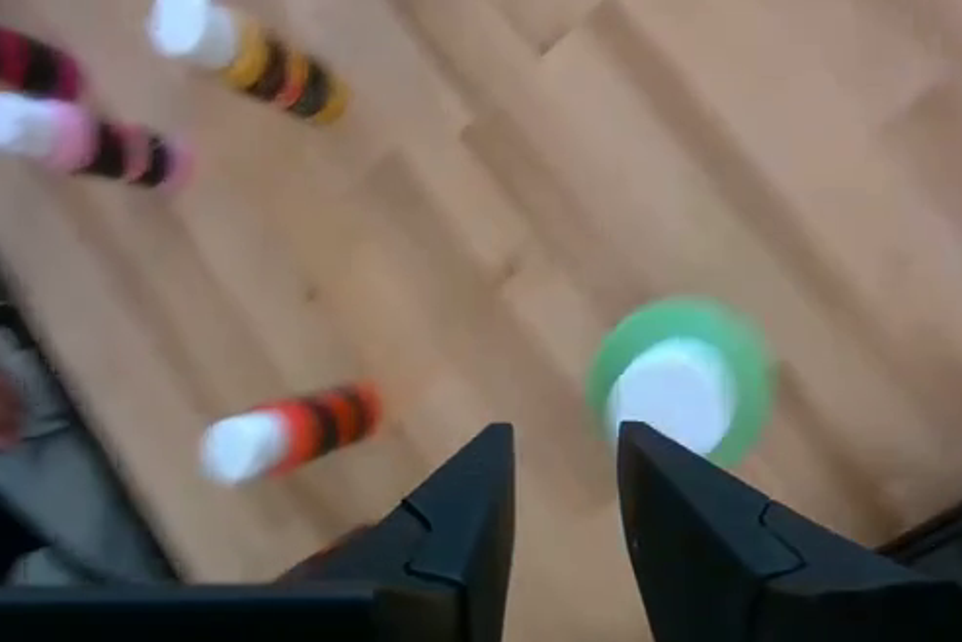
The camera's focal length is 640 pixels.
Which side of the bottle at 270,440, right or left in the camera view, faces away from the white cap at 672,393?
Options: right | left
left
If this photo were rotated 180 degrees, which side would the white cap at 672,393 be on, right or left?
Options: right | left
left
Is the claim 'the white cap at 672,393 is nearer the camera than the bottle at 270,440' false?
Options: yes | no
no
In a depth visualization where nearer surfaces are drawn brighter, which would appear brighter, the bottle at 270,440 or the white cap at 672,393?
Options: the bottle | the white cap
the white cap
